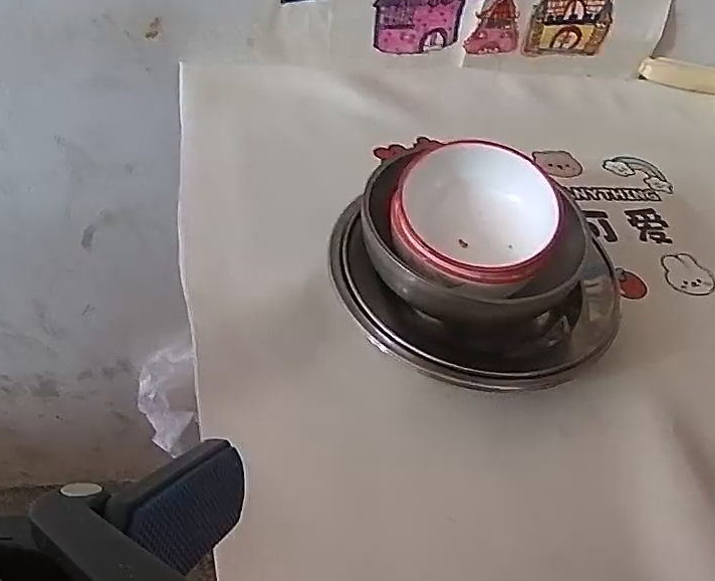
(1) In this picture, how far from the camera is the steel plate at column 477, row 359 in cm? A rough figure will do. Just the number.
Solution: 37
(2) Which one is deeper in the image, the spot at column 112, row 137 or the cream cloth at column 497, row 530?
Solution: spot at column 112, row 137
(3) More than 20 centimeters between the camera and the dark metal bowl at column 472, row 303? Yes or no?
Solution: yes
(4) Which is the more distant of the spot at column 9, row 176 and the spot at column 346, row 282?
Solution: spot at column 9, row 176
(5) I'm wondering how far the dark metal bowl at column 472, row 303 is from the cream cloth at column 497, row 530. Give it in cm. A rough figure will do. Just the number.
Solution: 11
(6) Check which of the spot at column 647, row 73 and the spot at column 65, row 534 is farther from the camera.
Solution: spot at column 647, row 73
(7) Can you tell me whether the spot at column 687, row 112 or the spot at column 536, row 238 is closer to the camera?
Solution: spot at column 536, row 238
